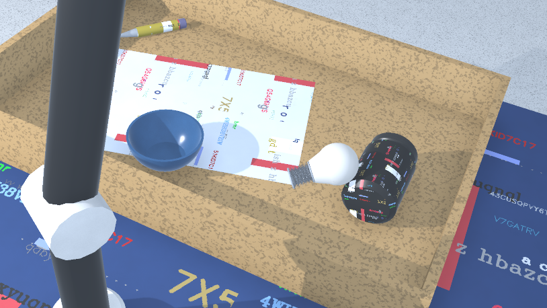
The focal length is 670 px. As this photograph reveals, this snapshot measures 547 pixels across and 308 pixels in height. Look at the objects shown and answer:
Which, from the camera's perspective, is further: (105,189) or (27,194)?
(105,189)

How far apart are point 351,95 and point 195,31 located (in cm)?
26.7

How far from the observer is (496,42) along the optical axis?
7.465ft

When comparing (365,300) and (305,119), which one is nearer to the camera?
(365,300)

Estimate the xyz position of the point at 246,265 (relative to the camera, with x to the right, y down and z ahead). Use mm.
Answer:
(-29, 120, 721)

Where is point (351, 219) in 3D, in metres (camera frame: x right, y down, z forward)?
(0.091, 0.077, 0.790)

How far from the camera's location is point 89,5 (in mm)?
406

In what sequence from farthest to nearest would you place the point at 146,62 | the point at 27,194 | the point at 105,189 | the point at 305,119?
the point at 146,62 → the point at 305,119 → the point at 105,189 → the point at 27,194

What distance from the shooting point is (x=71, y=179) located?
486 millimetres

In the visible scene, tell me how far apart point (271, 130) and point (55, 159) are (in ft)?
1.447

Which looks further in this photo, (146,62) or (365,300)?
(146,62)

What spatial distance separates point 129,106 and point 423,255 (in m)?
0.426

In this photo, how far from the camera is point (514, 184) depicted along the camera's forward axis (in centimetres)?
86.0

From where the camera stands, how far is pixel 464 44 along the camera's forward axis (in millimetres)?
2250

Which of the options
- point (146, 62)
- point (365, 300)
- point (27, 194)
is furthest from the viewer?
point (146, 62)

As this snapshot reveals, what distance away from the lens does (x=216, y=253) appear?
731 mm

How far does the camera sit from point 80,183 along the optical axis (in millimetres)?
491

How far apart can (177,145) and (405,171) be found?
283 millimetres

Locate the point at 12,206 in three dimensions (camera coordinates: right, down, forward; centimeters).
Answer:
(-29.7, 6.0, 76.2)

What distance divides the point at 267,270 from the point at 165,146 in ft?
0.747

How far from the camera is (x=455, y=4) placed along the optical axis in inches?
95.70

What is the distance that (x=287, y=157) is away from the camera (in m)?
0.856

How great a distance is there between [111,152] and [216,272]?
0.720ft
